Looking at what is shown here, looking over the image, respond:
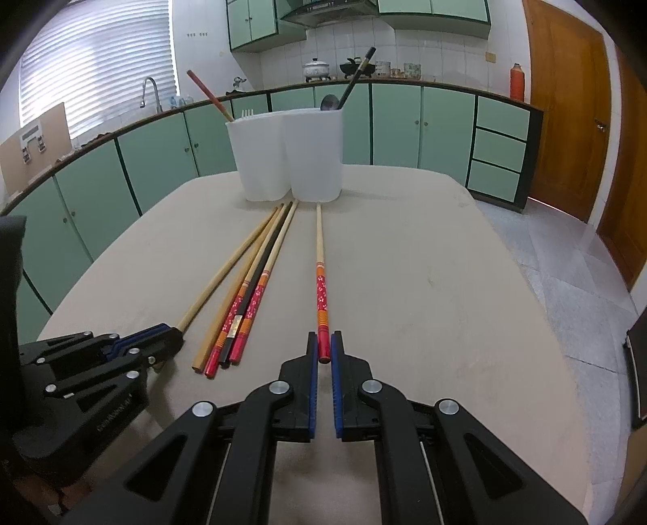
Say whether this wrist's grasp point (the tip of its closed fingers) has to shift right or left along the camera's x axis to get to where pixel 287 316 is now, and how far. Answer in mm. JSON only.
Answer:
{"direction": "left", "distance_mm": 27}

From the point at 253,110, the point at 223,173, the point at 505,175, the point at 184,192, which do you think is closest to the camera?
the point at 184,192

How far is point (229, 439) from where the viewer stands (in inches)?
2.45

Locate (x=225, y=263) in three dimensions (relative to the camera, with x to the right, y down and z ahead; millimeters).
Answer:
(-92, -10, 221)

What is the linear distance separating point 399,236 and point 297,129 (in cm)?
16.6

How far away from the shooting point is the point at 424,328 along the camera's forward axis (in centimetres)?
15.6

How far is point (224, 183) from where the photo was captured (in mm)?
424

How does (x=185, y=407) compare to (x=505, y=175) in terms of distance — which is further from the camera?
(x=505, y=175)

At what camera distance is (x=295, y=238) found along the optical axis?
25.0cm

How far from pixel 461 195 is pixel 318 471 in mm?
375

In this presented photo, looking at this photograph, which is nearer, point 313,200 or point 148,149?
point 313,200

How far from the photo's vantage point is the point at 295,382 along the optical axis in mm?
86

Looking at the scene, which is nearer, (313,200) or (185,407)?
(185,407)

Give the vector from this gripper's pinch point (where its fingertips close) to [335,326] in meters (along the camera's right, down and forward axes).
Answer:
(0.006, -0.002, 0.035)

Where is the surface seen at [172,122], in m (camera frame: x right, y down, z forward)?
(-0.937, -0.949, 1.114)

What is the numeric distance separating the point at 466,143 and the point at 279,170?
154.4 cm

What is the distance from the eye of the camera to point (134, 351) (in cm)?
11.0

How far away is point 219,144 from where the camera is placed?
4.947ft

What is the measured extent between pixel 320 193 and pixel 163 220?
25.6 centimetres

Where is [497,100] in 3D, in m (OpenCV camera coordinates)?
(1.058, -1.064, 0.943)

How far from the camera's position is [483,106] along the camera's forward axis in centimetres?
102.5

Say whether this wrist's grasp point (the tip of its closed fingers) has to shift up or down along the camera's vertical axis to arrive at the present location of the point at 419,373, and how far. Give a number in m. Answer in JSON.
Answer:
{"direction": "down", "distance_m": 0.022}

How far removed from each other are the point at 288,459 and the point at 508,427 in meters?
0.124

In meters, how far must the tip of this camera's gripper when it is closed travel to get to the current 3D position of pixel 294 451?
0.062

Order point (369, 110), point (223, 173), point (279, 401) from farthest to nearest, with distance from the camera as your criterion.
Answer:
point (369, 110)
point (223, 173)
point (279, 401)

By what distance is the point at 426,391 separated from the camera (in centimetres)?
12.2

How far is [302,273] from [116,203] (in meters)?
1.493
